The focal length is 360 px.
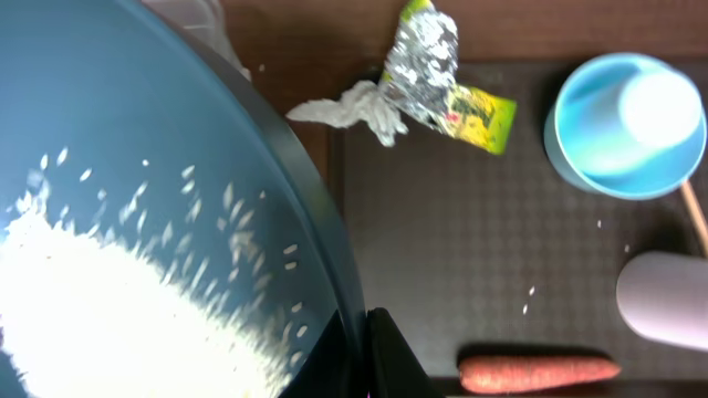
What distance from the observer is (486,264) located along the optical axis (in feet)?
1.066

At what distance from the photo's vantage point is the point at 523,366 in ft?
0.953

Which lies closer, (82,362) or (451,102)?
(82,362)

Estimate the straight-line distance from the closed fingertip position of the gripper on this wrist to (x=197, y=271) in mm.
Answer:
62

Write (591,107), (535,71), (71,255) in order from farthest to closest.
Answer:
(535,71) > (591,107) > (71,255)

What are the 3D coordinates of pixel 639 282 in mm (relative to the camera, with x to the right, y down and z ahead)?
(238, 69, 298)

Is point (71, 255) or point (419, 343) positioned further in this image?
point (419, 343)

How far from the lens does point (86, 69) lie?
0.109 meters

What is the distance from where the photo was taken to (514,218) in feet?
1.079

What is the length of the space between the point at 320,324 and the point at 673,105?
0.289m

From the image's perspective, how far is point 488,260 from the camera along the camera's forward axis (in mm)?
325

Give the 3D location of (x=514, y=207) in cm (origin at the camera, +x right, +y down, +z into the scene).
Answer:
(14.6, 0.7, 33.0)

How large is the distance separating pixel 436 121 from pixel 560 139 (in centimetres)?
10.5

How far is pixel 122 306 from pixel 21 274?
0.136 ft

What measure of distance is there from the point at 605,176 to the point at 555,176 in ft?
0.128

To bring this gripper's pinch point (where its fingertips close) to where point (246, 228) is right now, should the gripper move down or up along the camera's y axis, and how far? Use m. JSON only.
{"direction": "up", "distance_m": 0.025}

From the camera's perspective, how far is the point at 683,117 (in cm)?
24.7

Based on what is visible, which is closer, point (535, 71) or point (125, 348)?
point (125, 348)

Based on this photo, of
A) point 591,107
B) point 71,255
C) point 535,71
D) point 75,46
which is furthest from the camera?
point 535,71

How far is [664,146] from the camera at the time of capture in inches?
9.87

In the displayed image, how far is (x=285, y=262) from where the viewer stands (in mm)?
113

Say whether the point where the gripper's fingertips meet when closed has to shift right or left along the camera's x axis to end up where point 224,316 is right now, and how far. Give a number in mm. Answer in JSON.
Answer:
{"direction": "left", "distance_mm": 45}

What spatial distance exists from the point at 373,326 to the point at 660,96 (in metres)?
0.288

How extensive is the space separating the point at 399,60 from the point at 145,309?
277mm

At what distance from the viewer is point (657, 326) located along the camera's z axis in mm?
284

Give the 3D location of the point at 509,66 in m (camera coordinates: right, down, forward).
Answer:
(0.148, -0.129, 0.346)

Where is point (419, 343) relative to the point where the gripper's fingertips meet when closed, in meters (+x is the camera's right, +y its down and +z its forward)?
(0.057, 0.094, 0.224)
